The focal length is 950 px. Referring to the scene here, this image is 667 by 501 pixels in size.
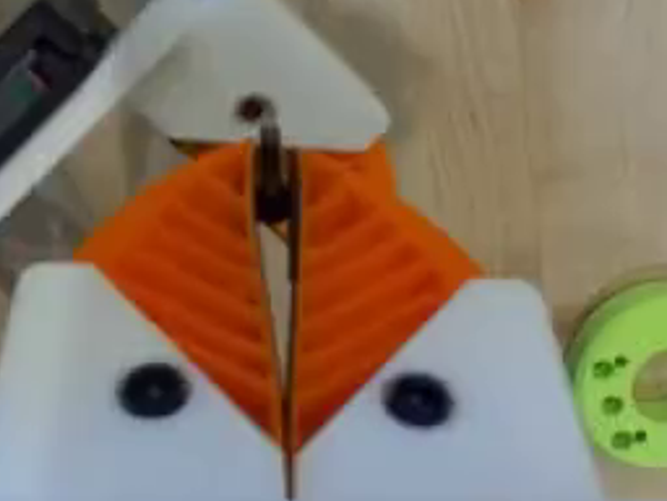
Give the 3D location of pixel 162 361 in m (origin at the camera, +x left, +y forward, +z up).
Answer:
(0.025, 0.143, -0.016)

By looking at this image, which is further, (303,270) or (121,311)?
(303,270)

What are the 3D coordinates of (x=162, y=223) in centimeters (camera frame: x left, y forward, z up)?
(3.1, 17.3, 0.5)

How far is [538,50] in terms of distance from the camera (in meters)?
0.405

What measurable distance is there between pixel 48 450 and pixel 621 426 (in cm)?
37.2

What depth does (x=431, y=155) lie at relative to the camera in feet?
1.367

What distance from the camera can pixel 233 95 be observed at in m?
0.216

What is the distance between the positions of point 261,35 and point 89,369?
0.323ft

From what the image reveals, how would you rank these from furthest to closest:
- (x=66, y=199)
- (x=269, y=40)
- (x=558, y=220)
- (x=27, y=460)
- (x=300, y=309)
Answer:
(x=558, y=220) > (x=66, y=199) > (x=269, y=40) > (x=300, y=309) > (x=27, y=460)

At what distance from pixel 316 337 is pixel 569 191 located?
0.951 feet

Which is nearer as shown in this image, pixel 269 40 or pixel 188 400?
pixel 188 400

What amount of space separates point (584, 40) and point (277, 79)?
0.230 metres

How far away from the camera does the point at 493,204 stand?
42.9 centimetres

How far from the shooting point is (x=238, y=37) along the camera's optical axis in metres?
0.210

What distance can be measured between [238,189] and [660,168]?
0.986 ft

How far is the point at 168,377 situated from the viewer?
140 millimetres

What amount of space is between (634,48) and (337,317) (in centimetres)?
29.2

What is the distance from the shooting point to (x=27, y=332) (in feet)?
0.483

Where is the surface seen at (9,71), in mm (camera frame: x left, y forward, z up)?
(68, 192, 37)

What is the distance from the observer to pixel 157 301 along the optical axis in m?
0.161

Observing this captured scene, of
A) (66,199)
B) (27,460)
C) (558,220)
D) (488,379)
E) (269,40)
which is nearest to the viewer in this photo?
(27,460)

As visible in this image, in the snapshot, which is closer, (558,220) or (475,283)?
(475,283)

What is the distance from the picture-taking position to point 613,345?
438mm
